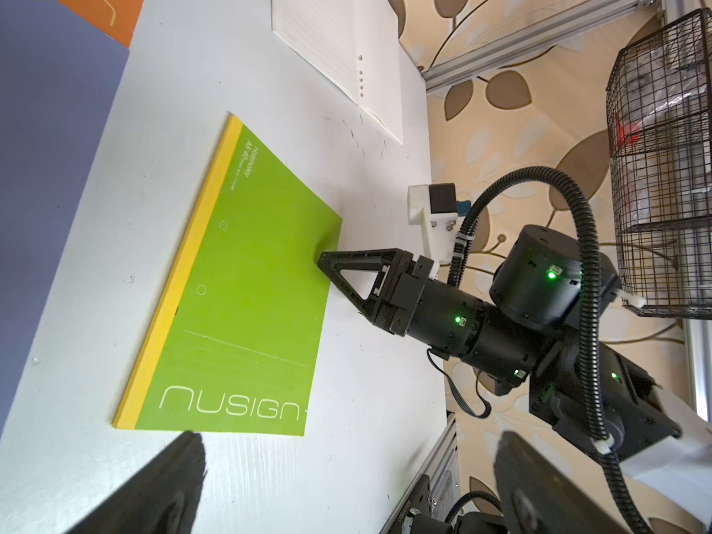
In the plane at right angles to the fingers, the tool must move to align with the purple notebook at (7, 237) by 15 centimetres left and 4 centimetres up.
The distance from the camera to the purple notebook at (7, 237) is 14 centimetres.
